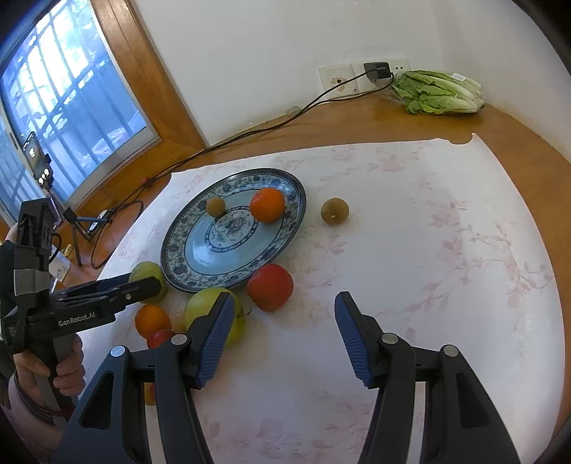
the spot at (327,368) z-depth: 12.2 cm
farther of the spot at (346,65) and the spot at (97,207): the spot at (97,207)
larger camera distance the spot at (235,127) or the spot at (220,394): the spot at (235,127)
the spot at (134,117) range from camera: 58.0 cm
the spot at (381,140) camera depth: 28.1 cm
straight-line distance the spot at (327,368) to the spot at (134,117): 92.1 cm
